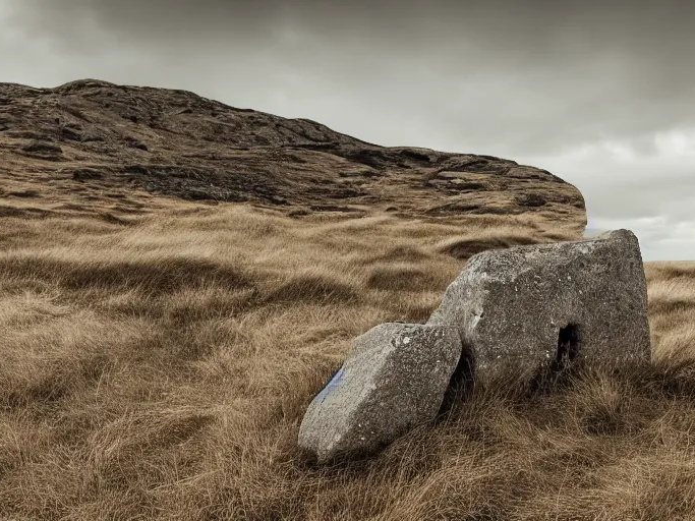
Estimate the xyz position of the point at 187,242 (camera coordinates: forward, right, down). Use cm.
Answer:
(1415, -409, -46)

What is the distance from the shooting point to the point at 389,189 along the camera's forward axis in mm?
40534

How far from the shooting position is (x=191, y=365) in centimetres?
650

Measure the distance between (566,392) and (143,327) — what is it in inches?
224

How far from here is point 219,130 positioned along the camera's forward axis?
54506 millimetres

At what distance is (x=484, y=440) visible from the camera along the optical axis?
426 cm

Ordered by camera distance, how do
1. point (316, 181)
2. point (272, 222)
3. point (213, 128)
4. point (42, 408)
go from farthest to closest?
1. point (213, 128)
2. point (316, 181)
3. point (272, 222)
4. point (42, 408)

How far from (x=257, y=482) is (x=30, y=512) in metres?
1.56

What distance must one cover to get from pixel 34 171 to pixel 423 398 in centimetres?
3216

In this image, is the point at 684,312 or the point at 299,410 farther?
the point at 684,312

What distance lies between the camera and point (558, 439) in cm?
422

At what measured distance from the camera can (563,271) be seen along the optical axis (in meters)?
5.23

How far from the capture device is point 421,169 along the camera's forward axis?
171ft

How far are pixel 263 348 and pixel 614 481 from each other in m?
4.41

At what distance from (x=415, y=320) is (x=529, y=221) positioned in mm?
22781

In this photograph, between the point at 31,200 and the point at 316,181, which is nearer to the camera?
the point at 31,200

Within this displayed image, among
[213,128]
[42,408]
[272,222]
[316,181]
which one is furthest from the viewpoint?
[213,128]

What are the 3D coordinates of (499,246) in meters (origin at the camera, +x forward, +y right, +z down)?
(18.37, 5.30, -0.48)

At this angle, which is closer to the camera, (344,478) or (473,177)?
(344,478)

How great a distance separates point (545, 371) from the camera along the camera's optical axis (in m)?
5.09

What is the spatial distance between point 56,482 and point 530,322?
13.6 feet

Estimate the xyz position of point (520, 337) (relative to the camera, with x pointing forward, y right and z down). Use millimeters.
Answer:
(4992, 1644, 728)

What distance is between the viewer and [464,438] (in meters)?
4.21
